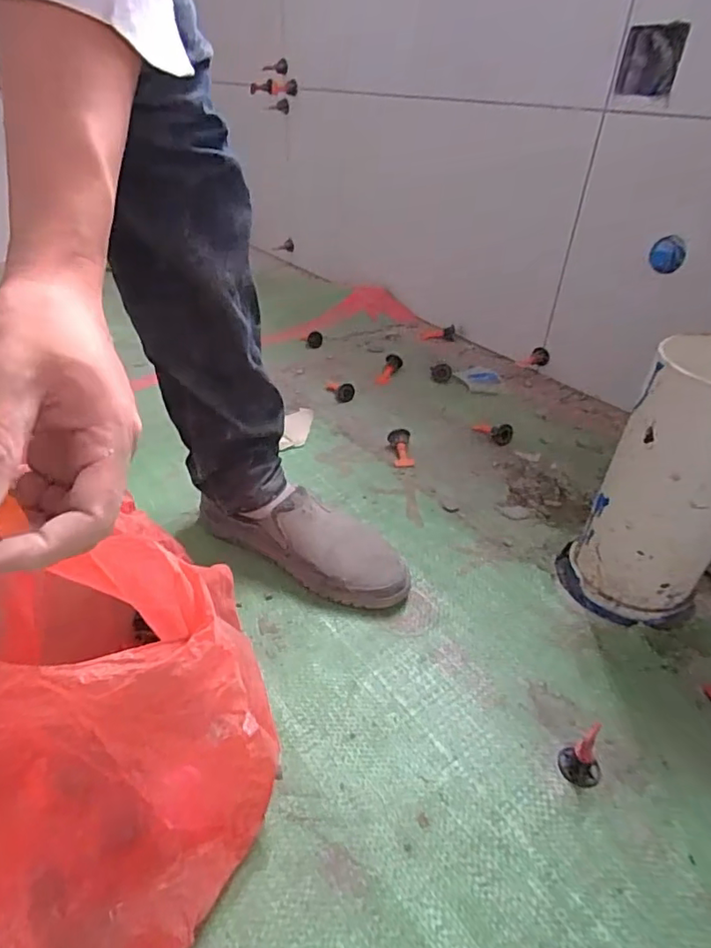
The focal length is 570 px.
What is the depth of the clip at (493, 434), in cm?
83.3
